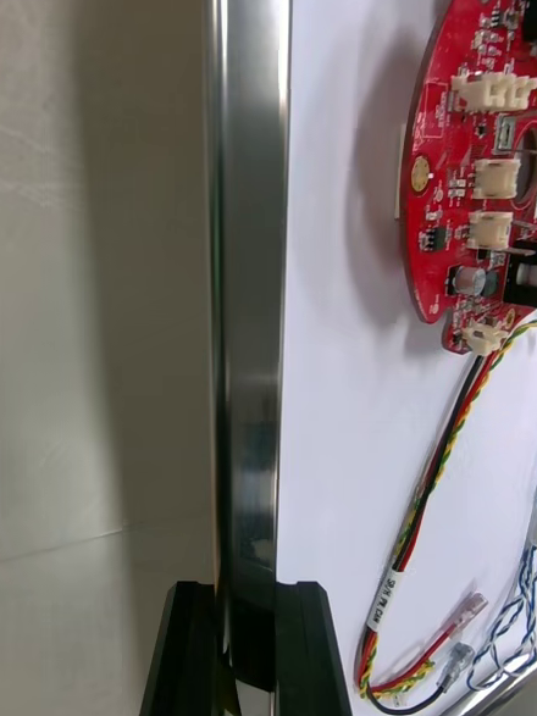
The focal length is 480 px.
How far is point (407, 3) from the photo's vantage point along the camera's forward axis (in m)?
0.13

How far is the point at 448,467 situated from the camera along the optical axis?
0.20 metres

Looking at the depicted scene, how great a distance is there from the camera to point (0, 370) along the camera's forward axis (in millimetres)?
109

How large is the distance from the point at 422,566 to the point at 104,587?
0.14m

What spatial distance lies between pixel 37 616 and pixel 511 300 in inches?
6.82

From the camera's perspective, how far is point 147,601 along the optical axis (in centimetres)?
15.1

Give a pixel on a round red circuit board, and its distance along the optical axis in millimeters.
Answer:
(474, 156), 137 millimeters

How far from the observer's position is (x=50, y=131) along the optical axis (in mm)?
99

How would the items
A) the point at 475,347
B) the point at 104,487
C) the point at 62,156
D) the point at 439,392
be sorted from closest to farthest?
the point at 62,156 → the point at 104,487 → the point at 475,347 → the point at 439,392

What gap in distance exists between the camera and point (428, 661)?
0.804 feet

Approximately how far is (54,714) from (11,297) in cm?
13.4

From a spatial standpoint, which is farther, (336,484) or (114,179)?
(336,484)

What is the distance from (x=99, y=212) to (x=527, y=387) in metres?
0.18

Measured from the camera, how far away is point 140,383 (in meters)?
0.13

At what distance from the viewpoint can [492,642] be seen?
0.27 metres

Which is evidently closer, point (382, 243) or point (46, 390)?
point (46, 390)

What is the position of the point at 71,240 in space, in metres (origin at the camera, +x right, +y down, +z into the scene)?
(-0.045, -0.027, 0.108)

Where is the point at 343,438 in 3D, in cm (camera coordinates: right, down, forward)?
(2.6, 2.8, 16.7)
